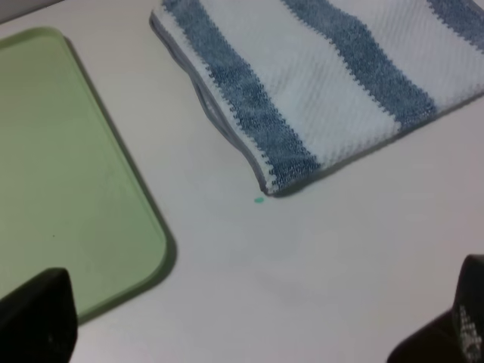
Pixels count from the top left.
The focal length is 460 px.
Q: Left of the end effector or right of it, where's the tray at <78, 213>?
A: left
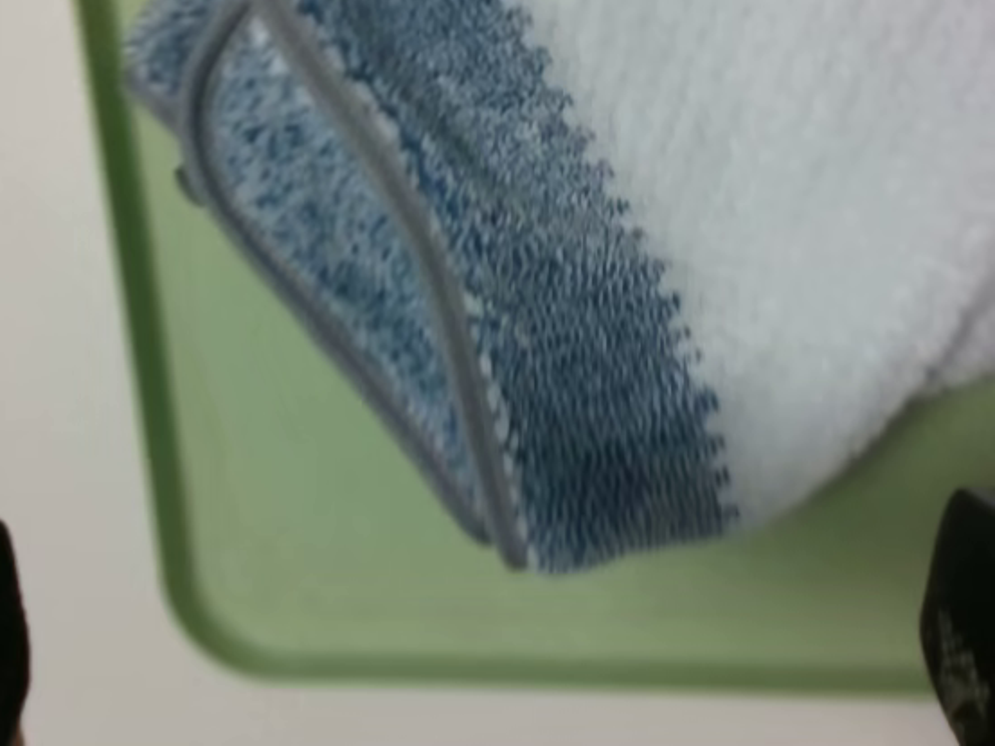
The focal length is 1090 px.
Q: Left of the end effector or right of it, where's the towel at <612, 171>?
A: right
